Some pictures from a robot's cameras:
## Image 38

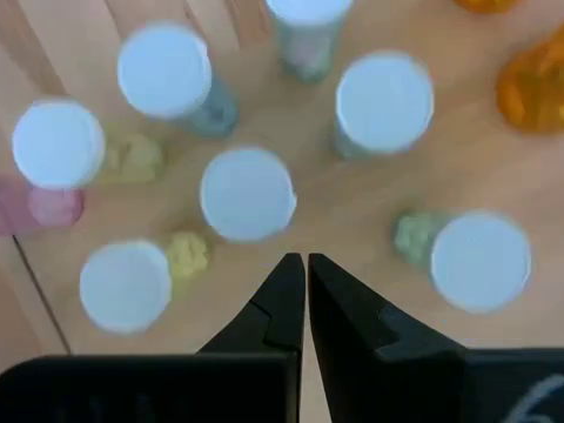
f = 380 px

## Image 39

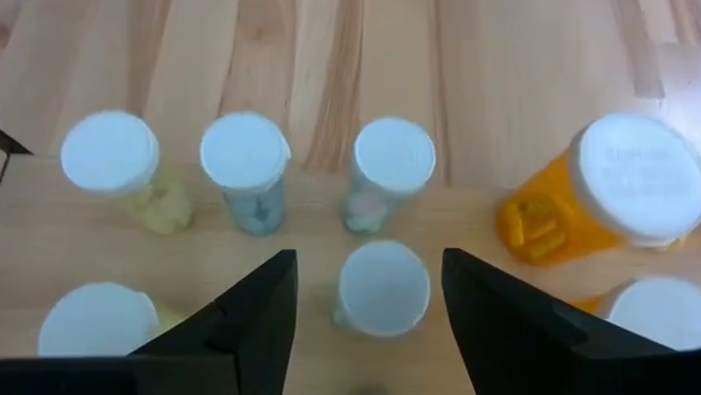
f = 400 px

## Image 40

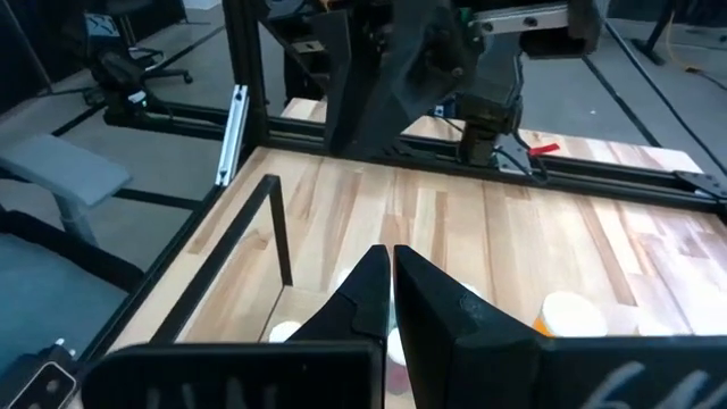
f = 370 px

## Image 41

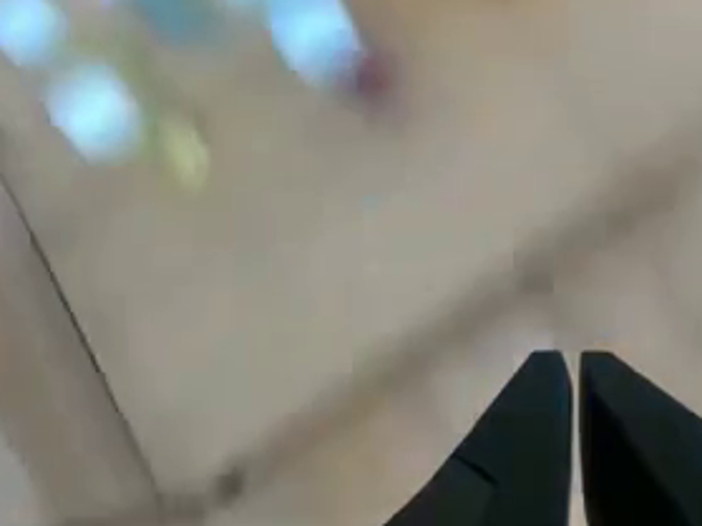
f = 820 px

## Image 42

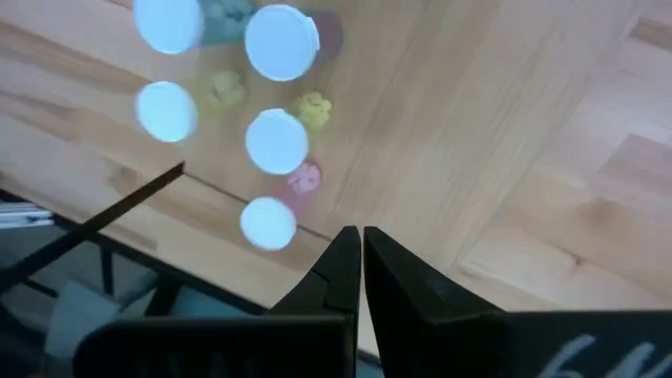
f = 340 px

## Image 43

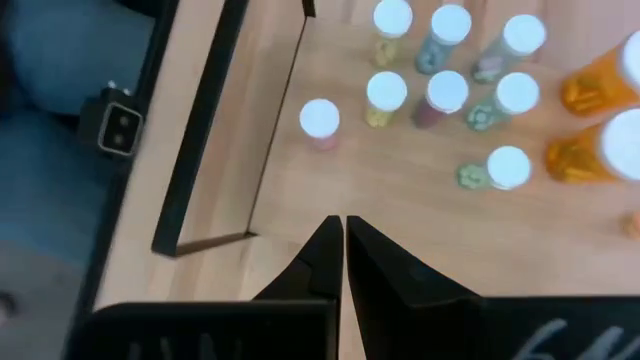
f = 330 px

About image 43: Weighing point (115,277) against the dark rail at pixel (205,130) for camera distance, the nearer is the dark rail at pixel (205,130).
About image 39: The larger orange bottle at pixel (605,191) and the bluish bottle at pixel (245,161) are 11.2cm apart.
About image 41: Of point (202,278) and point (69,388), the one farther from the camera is point (69,388).
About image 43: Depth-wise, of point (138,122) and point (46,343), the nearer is point (138,122).
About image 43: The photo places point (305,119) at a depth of 21.7cm.
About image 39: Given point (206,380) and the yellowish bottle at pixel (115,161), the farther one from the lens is the yellowish bottle at pixel (115,161).
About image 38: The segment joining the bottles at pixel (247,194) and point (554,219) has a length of 13.4cm.
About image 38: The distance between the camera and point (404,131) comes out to 10.4cm.
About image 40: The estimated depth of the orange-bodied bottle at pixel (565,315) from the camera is 27.5cm.
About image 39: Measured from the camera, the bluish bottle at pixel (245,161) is 12.2cm away.
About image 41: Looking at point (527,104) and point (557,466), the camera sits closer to point (557,466).
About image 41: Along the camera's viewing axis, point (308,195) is 34.8cm out.
